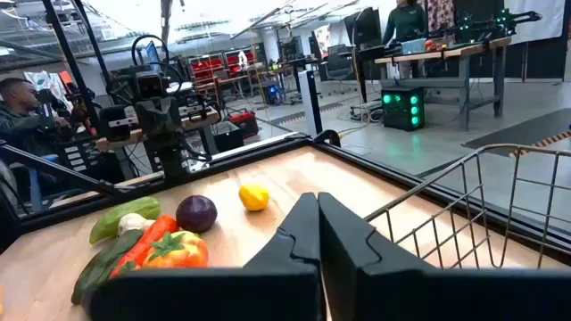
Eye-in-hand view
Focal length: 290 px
[INFO] the yellow lemon located at (254,195) measured width (millimeters): 51
[INFO] the yellow lemon located at (254,195) camera distance (millimeters): 505
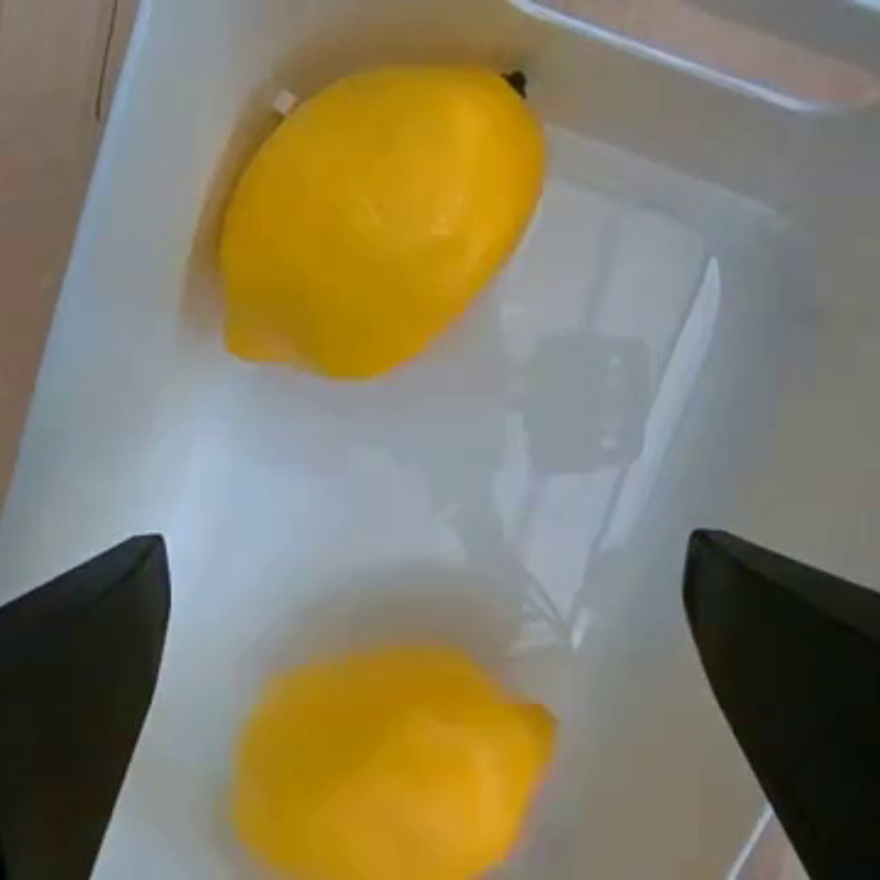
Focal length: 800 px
[INFO] the yellow lemon located at (387,191) camera distance (millimeters): 130
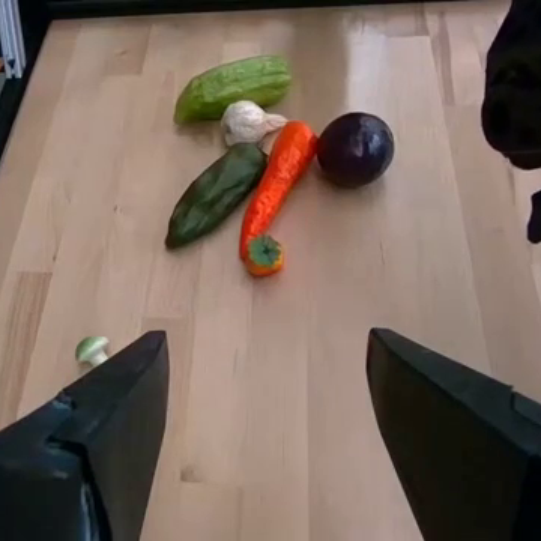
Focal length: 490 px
[INFO] the small green toy mushroom camera distance (millimeters): 400
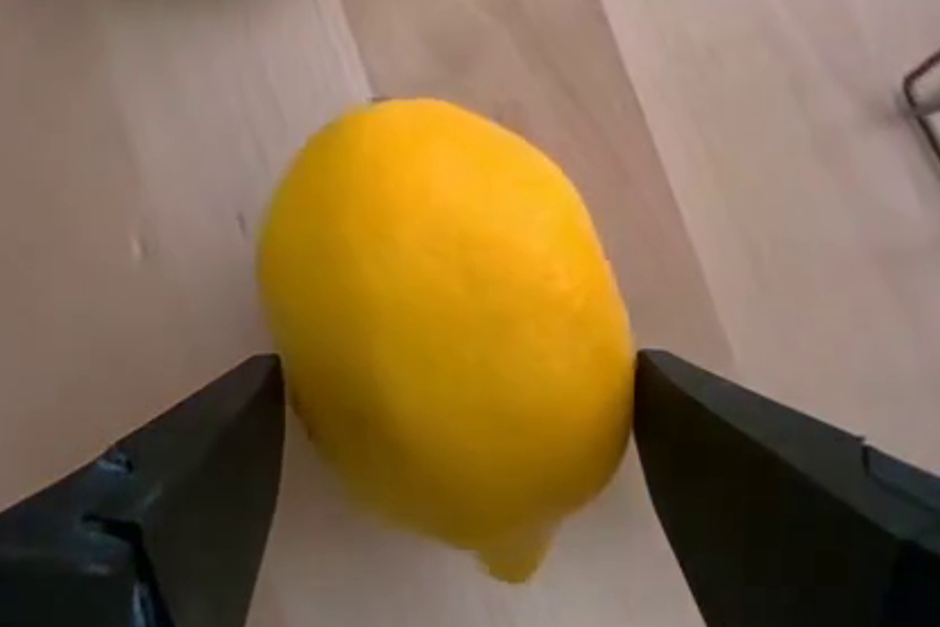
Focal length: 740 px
[INFO] the yellow lemon camera distance (millimeters): 93
